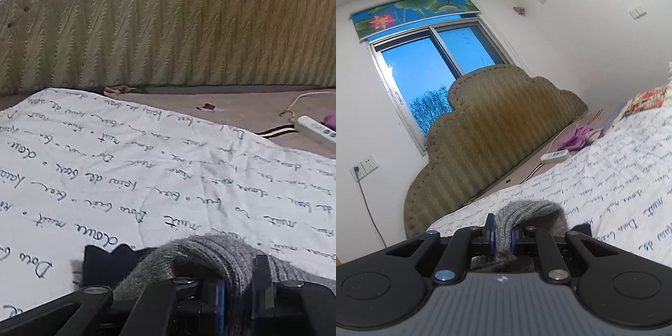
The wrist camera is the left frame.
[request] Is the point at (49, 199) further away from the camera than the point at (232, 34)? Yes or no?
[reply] No
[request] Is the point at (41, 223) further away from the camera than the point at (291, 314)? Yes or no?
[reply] Yes
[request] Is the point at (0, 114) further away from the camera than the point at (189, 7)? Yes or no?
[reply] No
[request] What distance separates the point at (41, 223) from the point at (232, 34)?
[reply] 1007mm
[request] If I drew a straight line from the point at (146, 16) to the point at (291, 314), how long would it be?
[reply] 1011mm
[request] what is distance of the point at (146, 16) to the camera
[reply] 1003mm
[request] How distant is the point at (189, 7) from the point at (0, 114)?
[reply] 647mm
